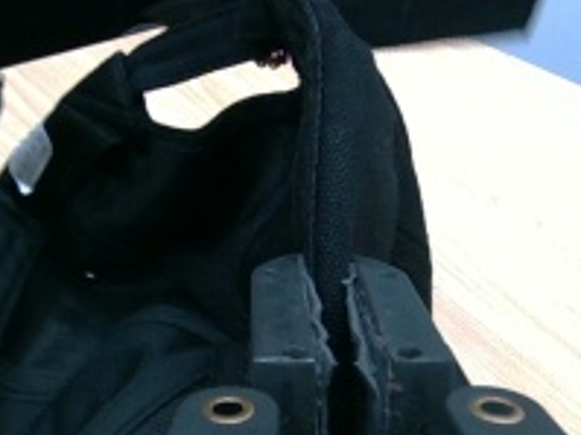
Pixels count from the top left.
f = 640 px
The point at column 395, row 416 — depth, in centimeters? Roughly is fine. It's roughly 8 centimeters from the lens.
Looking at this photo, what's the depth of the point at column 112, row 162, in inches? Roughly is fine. That's 9 inches.
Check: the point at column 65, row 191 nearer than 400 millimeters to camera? Yes.
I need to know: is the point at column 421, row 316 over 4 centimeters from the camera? Yes.
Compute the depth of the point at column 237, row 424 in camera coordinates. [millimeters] About 67 millimeters.
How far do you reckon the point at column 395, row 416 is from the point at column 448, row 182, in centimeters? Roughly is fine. Straight line: 31 centimeters.
